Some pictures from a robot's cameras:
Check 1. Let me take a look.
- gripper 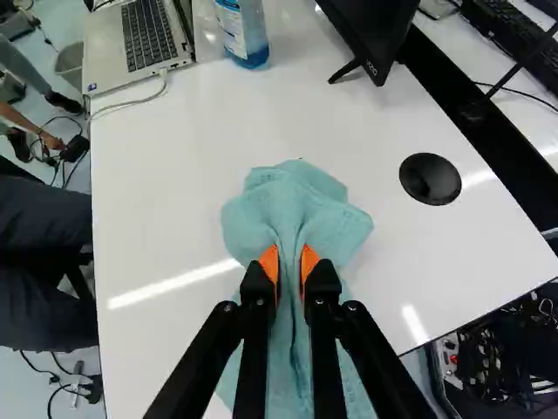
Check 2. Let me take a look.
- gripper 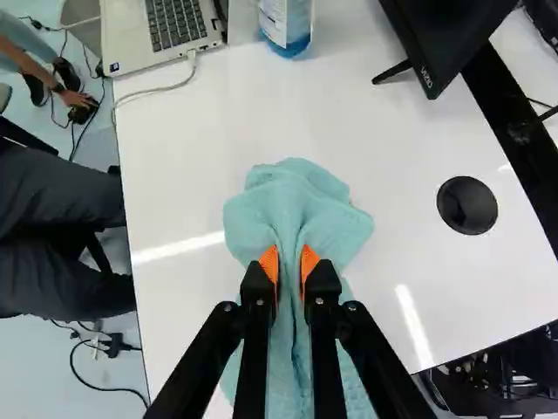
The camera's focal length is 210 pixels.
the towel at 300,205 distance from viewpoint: 18.6 cm
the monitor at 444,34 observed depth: 24.4 cm
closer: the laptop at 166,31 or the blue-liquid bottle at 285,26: the blue-liquid bottle
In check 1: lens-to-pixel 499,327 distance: 73.2 cm
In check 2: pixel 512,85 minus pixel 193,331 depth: 6.1 cm
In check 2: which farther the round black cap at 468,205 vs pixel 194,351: the round black cap at 468,205
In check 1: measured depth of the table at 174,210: 30.5 cm
